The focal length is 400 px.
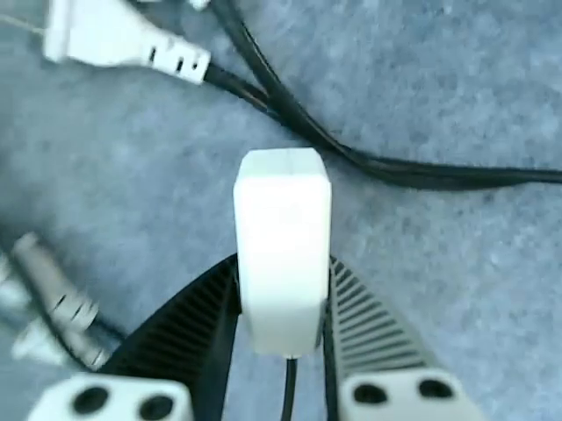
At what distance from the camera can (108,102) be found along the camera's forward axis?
0.394ft

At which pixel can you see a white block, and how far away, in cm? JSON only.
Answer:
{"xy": [283, 210], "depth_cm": 9.5}

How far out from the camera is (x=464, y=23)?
0.11 meters

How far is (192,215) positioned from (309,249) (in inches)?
2.31

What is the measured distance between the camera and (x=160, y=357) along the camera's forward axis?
0.285 ft

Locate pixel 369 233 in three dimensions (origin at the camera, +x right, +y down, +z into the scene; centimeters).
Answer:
(3.4, 0.9, 15.1)

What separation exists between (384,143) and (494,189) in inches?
1.85

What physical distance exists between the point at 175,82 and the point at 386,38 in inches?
2.48

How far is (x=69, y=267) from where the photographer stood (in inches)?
5.96

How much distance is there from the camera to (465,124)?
0.13 m

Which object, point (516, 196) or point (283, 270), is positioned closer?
point (283, 270)

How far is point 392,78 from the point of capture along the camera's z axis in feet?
0.40

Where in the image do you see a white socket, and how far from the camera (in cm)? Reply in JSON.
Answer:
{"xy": [113, 36], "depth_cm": 10.2}

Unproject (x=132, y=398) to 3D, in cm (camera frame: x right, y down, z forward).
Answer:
(-2.7, 3.4, 7.2)

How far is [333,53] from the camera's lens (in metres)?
0.12

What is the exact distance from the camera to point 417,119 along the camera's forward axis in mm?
128

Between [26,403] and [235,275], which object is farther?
[26,403]

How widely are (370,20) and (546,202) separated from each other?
9.7 cm

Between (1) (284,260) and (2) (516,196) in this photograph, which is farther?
(2) (516,196)
